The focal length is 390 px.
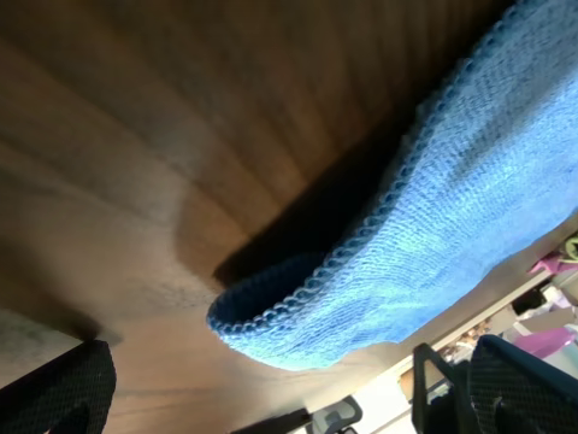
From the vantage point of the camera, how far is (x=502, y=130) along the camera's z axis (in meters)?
0.107

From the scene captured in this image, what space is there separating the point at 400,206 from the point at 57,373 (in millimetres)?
90

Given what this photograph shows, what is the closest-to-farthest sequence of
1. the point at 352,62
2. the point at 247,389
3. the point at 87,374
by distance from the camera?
the point at 352,62 < the point at 87,374 < the point at 247,389

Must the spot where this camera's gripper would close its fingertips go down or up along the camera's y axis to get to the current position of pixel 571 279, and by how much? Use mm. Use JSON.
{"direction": "down", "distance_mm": 146}

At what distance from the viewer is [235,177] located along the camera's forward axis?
7.1 cm

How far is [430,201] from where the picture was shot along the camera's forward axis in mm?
119

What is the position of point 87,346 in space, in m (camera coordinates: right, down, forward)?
(-0.046, 0.029, 0.087)

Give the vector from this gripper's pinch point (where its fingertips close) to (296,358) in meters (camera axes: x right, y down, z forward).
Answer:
(0.005, 0.014, 0.038)

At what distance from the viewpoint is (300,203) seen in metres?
0.091

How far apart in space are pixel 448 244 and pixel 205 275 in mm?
113

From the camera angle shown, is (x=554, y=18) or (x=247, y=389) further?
(x=247, y=389)

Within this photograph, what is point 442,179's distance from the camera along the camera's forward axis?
11.1cm

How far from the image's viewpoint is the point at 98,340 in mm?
91

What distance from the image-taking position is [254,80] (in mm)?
56

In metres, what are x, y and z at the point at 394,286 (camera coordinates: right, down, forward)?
(0.047, 0.031, 0.176)

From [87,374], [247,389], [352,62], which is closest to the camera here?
[352,62]

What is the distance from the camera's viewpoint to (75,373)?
8.0 centimetres

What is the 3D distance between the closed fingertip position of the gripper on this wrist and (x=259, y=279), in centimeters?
1.9

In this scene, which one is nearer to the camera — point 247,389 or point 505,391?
point 505,391

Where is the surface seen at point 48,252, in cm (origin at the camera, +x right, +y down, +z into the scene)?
(-3.9, 0.6, 6.2)

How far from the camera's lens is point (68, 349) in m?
0.089

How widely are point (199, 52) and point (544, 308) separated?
137.0 cm

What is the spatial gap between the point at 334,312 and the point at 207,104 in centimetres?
9.7

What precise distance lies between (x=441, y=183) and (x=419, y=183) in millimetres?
12

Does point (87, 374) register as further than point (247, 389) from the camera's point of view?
No

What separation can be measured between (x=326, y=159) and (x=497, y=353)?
5.2cm

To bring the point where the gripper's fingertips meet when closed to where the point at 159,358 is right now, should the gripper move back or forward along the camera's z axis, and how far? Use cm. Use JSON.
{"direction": "forward", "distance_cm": 2.9}
